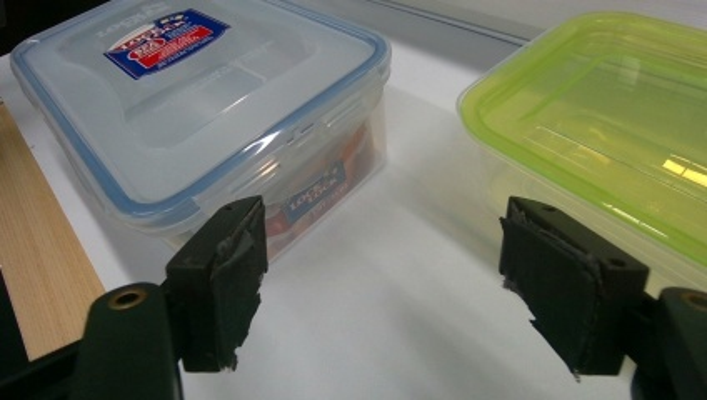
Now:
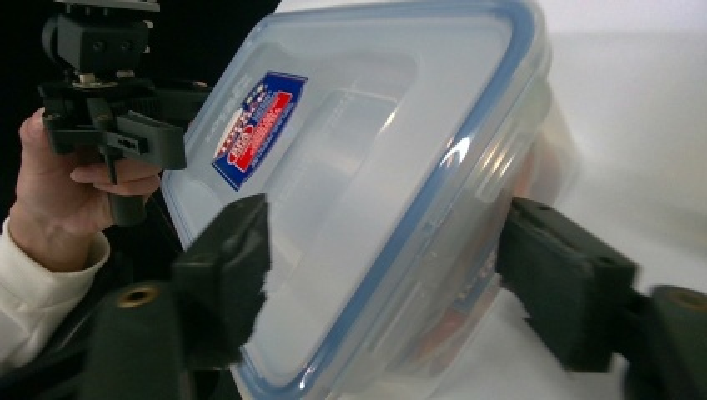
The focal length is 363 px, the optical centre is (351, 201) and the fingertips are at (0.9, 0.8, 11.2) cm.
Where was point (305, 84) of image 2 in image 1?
[227, 29]
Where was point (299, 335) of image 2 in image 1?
[171, 178]
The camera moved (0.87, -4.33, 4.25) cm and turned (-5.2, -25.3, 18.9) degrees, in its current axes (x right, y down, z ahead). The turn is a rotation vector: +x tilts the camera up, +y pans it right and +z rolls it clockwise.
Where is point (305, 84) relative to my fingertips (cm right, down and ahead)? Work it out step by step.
Match in image 1: (227, 29)
Lens distortion: small
With the camera's turn undone = (227, 29) rotated by (5.2, 25.3, -18.9) degrees = (336, 26)
Shift in y = 26 - 84 = -58 px
Pixels from centre = 26 - 201 = -175 px
Depth = (focal length · move down - pixels from centre · move ahead) / shift = (363 · (-4.33) - (-175) · 4.25) / (-58) = (-1571.79 - (-743.75)) / (-58) = -828.04 / (-58) = 14.3 cm
Right of the camera = (x - centre x) · depth / focal length = (305 - 351) · 14.3 / 363 = -1.8 cm
Down from the camera = (y - centre y) · depth / focal length = (84 - 201) · 14.3 / 363 = -4.6 cm
From the fingertips = (right, down, depth) - fingertips = (-1.8, -4.6, 14.3) - (0.9, 0.8, 11.2) = (-2.7, -5.4, 3.1) cm
Between the fingers? no
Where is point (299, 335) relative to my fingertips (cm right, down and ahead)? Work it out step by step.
Match in image 1: (171, 178)
Lens distortion: small
With the camera's turn undone = (171, 178) rotated by (5.2, 25.3, -18.9) degrees = (338, 178)
Shift in y = 178 - 335 = -157 px
Pixels from centre = 178 - 201 = -23 px
Depth = (focal length · move down - pixels from centre · move ahead) / shift = (363 · (-4.33) - (-23) · 4.25) / (-157) = (-1571.79 - (-97.75)) / (-157) = -1474.04 / (-157) = 9.4 cm
Right of the camera = (x - centre x) · depth / focal length = (299 - 351) · 9.4 / 363 = -1.3 cm
Down from the camera = (y - centre y) · depth / focal length = (335 - 201) · 9.4 / 363 = 3.5 cm
From the fingertips = (right, down, depth) - fingertips = (-1.3, 3.5, 9.4) - (0.9, 0.8, 11.2) = (-2.2, 2.7, -1.8) cm
Between the fingers? no
